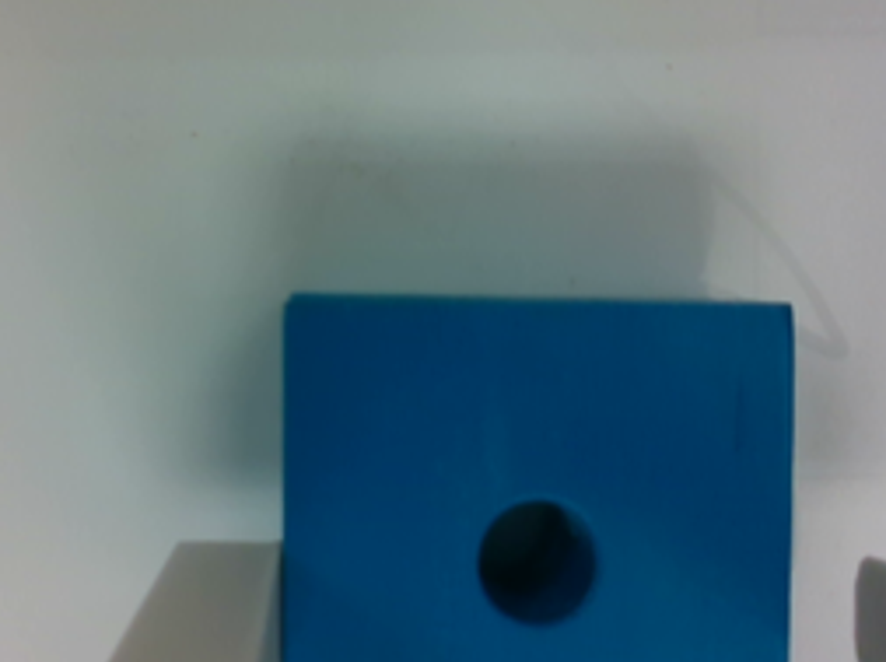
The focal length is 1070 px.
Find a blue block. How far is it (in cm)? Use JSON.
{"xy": [541, 488], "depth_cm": 14.4}
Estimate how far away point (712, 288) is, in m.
0.172
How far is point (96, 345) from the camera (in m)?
0.169
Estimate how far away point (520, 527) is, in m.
0.163
